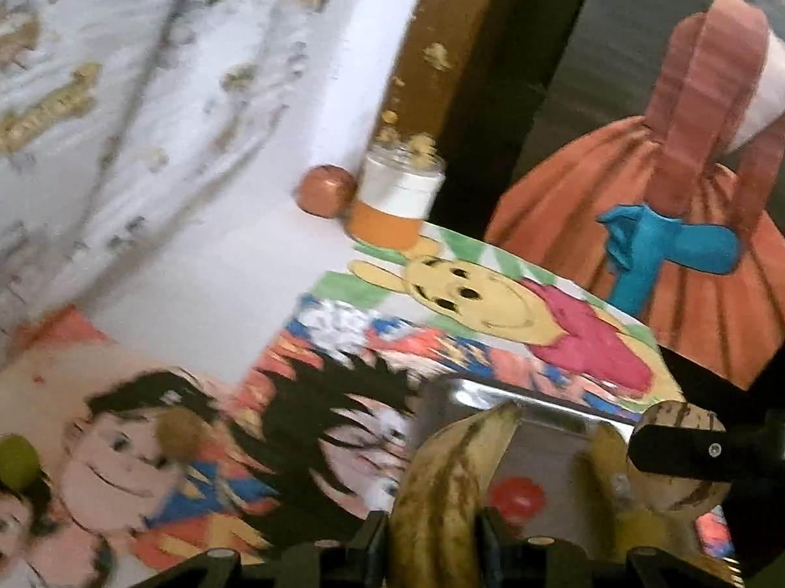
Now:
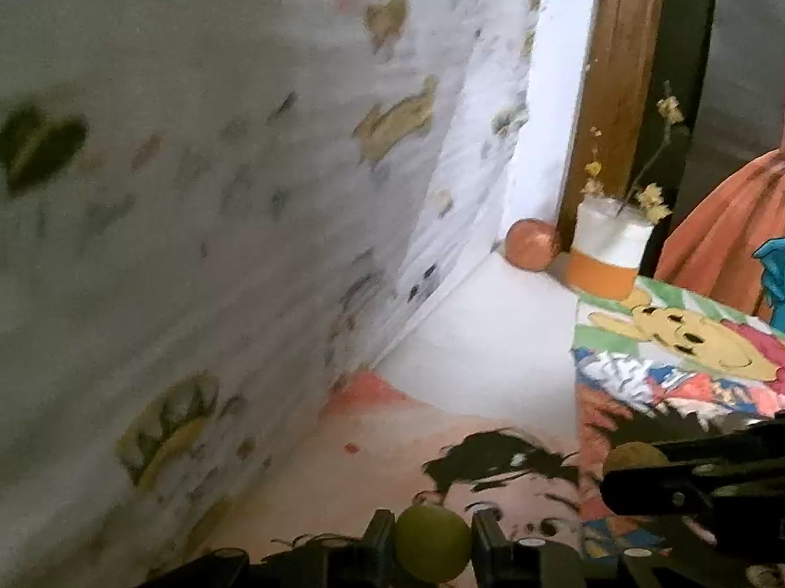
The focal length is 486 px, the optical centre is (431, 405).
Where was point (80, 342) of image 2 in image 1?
out of view
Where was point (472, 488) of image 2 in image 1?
[118, 420]
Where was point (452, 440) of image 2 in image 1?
[125, 377]
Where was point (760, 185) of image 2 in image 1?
[615, 149]
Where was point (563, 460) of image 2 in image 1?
[209, 401]
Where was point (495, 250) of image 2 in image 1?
[293, 194]
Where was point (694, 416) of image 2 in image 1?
[405, 372]
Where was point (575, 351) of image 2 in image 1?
[303, 298]
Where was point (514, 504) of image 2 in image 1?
[143, 437]
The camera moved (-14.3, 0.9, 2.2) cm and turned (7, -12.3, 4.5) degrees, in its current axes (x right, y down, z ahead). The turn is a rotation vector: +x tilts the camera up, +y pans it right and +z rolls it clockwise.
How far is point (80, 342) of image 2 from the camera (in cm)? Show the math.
Same point in image 1: out of view, so can't triangulate
Depth ≈ 7.6 cm
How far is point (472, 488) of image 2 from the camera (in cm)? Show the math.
Same point in image 1: (118, 420)
Lens distortion: too large to triangulate
Depth ≈ 23.8 cm
